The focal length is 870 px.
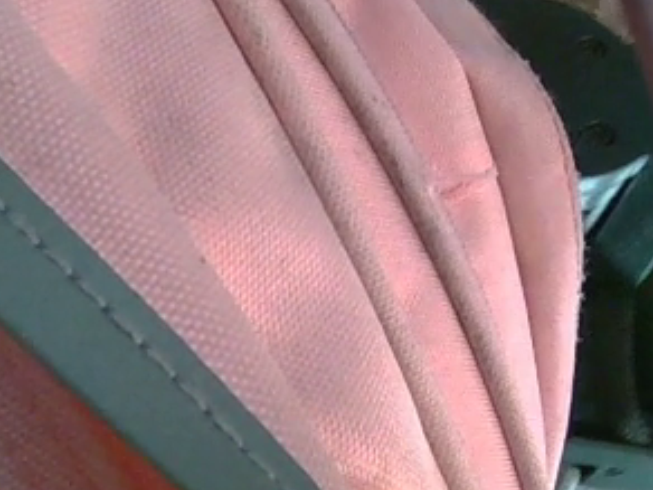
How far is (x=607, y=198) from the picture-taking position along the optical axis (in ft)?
0.634

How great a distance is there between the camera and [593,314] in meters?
0.232

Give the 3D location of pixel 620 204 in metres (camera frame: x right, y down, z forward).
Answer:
(0.067, -0.009, 0.196)

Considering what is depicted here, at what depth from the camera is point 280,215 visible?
12.7 cm

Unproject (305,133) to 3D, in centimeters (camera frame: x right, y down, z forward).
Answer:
(-0.3, -1.7, 13.2)

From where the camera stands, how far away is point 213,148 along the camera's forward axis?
12.4cm

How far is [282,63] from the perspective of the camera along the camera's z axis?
5.17 inches

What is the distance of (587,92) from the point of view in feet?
0.629

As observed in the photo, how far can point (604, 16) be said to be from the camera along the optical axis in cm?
72.9

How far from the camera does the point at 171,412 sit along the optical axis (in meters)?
0.072

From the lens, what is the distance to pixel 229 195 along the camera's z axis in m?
0.124

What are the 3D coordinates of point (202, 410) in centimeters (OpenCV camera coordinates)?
(-1.0, 1.4, 7.3)
